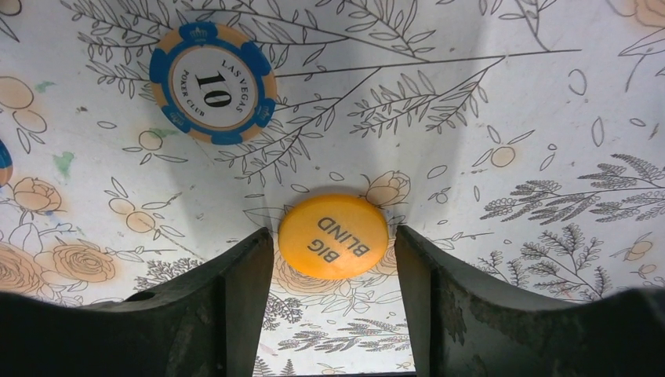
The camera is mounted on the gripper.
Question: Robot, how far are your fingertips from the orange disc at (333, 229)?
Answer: I estimate 0.008 m.

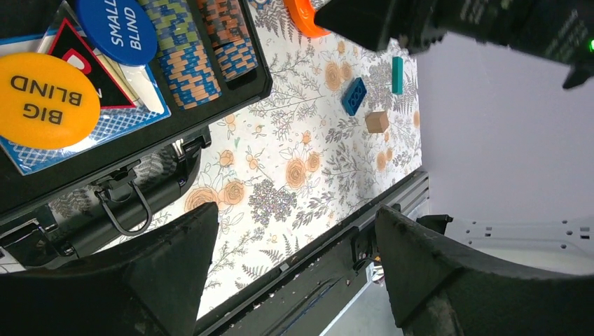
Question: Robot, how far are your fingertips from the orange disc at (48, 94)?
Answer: I estimate 0.139 m.

